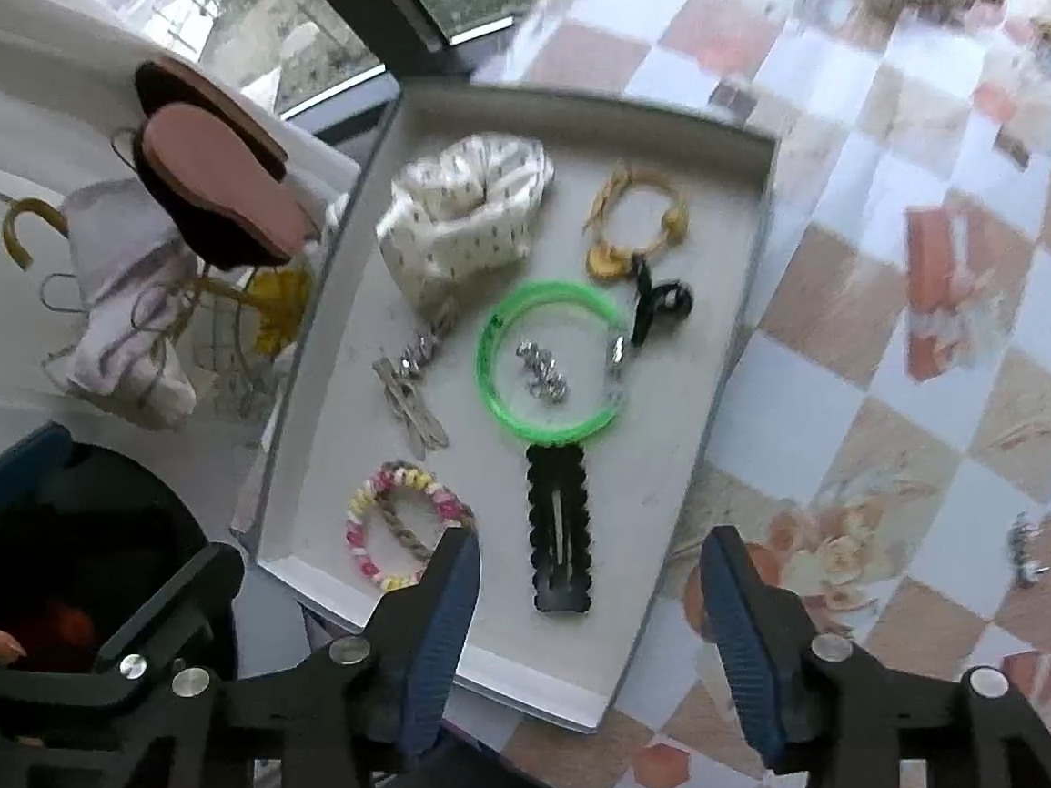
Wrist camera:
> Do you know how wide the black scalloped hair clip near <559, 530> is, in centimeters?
Something like 3.0 cm.
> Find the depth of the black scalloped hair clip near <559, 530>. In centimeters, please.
Roughly 26.1 cm from the viewpoint.
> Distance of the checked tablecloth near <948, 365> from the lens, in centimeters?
Somewhere near 23.9 cm.
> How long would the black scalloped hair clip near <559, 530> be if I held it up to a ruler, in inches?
About 3.2 in.
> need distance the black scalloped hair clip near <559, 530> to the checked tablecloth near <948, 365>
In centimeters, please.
I get 21.2 cm.
